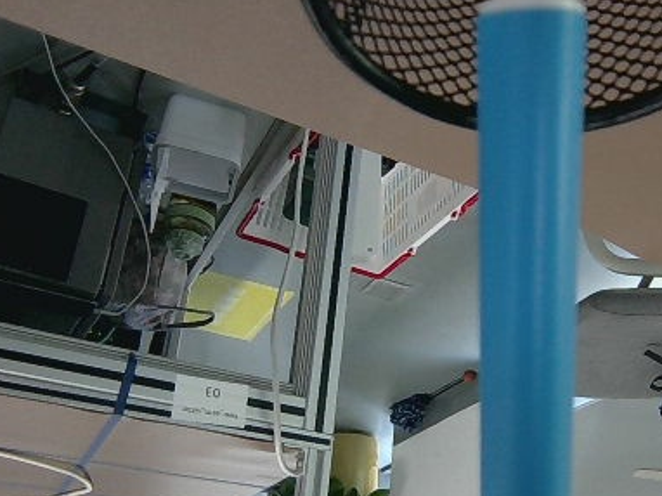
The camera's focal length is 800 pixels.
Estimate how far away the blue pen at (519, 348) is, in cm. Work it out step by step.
Actual size ≈ 1.2 cm
Endpoints: (480, 348), (574, 348)
Size in the image = 574 - 480 = 94 px
Depth = focal length · actual size / size in the image = 800 · 1.2 / 94 = 10.2 cm
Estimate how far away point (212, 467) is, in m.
1.039
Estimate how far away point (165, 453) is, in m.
0.984
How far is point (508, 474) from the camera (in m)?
0.107
